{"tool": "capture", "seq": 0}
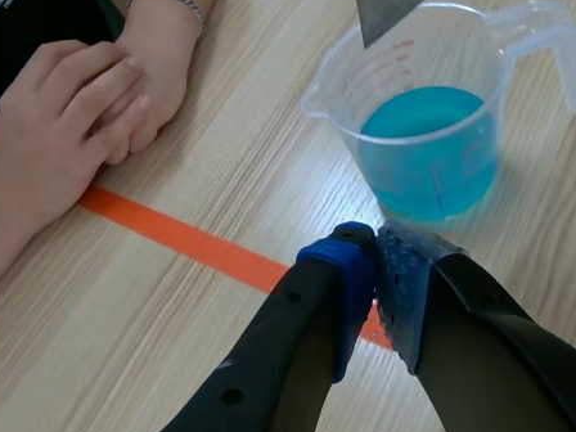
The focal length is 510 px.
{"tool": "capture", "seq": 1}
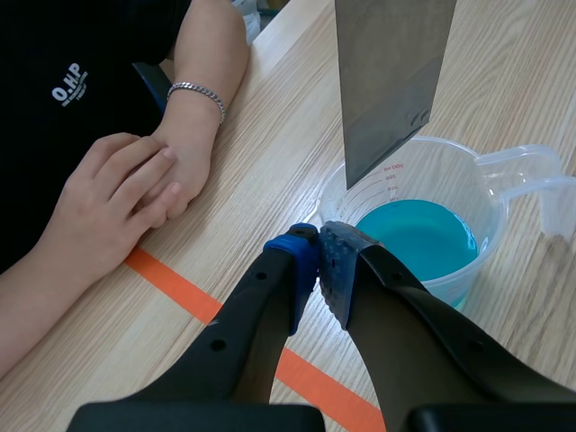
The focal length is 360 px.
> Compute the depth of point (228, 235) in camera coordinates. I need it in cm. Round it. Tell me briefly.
Depth: 32 cm.
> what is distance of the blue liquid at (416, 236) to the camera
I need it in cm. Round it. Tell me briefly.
24 cm from the camera.
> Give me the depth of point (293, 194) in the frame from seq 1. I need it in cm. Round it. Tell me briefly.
Estimated at 32 cm.
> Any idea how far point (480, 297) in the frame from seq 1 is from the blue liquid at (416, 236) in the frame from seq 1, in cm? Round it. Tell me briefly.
Just about 5 cm.
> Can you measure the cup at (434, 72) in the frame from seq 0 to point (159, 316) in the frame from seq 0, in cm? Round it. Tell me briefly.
Best guess: 22 cm.
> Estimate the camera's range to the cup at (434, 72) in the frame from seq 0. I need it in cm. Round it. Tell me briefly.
Maybe 28 cm.
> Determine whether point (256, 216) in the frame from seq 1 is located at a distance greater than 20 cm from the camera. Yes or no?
yes
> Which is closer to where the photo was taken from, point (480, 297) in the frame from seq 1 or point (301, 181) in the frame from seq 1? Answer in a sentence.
It looks like point (480, 297) in the frame from seq 1 is nearer.
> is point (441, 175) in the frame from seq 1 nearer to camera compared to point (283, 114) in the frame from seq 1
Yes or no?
yes
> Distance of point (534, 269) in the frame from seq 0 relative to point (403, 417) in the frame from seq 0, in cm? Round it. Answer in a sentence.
They're about 10 cm apart.
